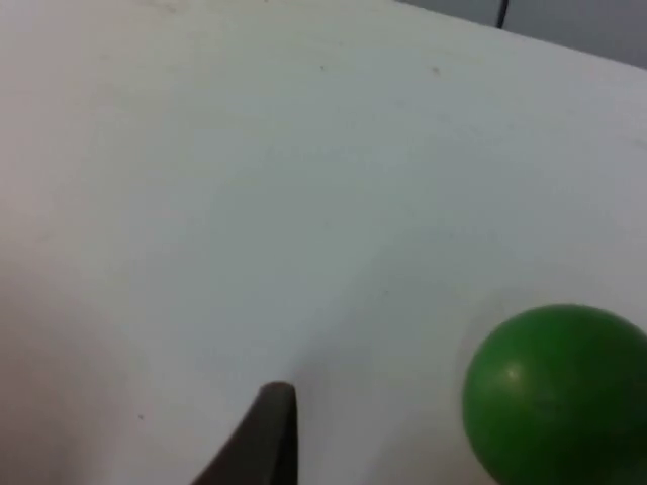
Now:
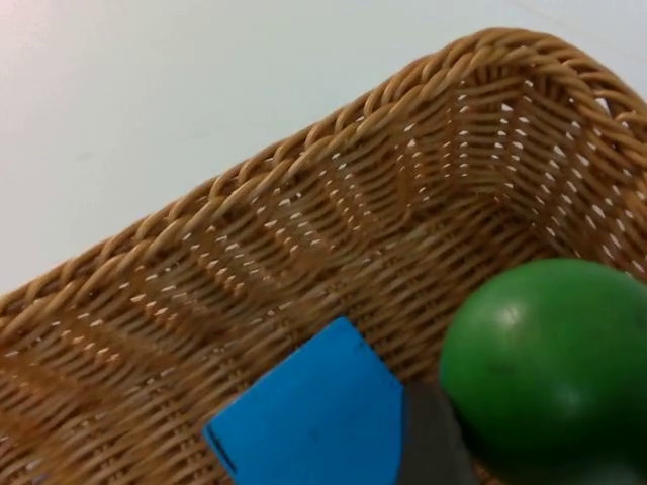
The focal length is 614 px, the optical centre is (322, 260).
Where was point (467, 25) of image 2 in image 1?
out of view
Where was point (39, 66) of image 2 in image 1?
out of view
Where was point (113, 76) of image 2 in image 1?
out of view
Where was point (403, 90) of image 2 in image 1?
out of view
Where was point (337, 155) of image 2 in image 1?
out of view
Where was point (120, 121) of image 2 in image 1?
out of view
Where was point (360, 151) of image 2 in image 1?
out of view
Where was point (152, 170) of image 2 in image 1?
out of view
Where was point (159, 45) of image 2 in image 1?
out of view
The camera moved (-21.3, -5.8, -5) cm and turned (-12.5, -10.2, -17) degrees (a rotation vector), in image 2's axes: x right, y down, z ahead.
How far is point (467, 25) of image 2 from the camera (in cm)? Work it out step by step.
In image 1: out of view, so can't triangulate
Depth: about 29.0 cm
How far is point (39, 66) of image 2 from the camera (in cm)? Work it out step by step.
In image 1: out of view, so can't triangulate
Depth: about 29.8 cm
